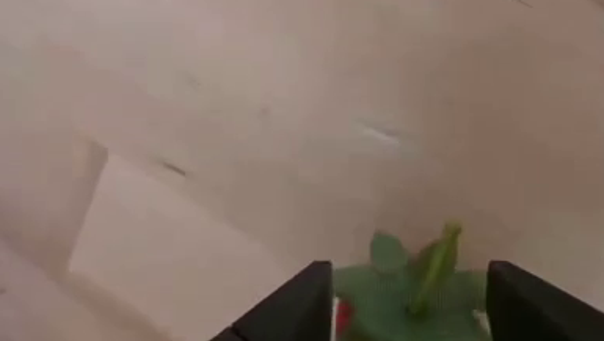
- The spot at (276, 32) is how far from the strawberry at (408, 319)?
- 8.0 cm
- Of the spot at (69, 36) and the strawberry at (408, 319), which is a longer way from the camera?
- the spot at (69, 36)
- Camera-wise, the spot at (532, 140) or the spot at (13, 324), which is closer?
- the spot at (532, 140)
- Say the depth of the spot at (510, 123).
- 12.3 cm
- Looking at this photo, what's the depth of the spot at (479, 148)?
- 12.6 cm
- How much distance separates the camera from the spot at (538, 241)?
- 12.5 cm
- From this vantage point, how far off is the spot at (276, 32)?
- 13.7 cm
